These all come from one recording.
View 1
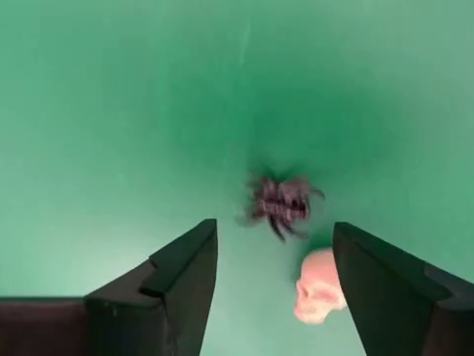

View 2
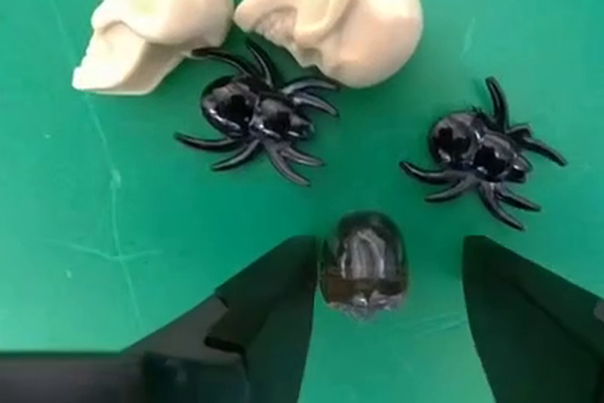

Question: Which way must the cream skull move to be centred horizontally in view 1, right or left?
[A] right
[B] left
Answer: B

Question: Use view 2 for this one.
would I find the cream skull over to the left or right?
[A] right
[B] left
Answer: B

